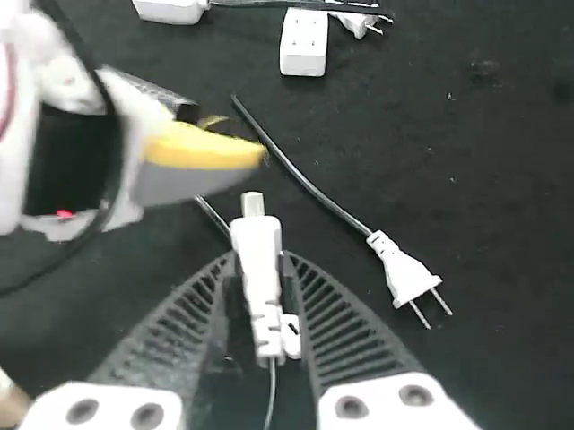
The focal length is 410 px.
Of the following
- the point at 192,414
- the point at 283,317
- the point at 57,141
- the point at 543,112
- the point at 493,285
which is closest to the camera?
the point at 192,414

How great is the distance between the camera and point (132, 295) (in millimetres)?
211

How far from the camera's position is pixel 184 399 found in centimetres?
7.7

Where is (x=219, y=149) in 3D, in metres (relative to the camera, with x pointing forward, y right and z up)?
(0.139, -0.021, 0.020)

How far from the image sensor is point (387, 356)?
0.283 ft

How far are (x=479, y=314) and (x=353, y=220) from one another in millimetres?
76

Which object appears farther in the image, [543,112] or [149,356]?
[543,112]

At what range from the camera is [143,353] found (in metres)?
0.09

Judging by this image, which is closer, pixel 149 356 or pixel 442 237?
pixel 149 356

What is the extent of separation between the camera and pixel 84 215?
0.403 ft

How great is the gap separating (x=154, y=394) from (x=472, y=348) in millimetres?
165

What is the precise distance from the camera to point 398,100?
0.845 ft

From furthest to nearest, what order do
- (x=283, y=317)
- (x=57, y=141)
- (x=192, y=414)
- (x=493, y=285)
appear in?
(x=493, y=285)
(x=283, y=317)
(x=57, y=141)
(x=192, y=414)

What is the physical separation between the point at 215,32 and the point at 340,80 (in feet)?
0.33

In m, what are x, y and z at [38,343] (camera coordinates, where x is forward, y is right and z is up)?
(0.203, -0.121, -0.067)

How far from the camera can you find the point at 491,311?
0.20 meters

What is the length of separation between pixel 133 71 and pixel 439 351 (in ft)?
0.84

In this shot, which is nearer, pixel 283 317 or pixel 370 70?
pixel 283 317

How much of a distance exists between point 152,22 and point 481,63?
0.763 ft

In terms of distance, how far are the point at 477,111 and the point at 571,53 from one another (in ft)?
0.28

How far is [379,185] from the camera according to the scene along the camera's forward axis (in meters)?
0.23

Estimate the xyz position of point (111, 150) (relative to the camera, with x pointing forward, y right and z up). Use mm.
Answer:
(115, -48, 17)

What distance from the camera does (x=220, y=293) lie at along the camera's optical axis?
10.7cm
